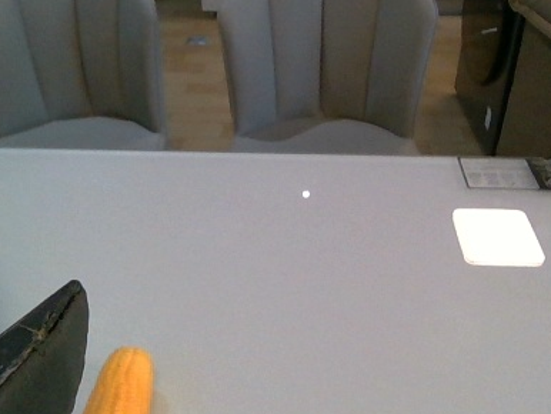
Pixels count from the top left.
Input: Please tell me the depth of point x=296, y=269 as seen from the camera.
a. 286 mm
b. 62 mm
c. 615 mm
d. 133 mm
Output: c
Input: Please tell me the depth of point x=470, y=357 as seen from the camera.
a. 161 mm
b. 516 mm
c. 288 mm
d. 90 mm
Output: b
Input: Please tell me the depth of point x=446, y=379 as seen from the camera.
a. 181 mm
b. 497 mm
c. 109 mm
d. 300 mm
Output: b
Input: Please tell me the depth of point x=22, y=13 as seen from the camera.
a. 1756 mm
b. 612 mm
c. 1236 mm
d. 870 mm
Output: c
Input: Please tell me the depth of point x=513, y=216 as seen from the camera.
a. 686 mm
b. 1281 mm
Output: a
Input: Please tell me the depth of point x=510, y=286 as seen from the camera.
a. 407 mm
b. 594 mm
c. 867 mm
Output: b
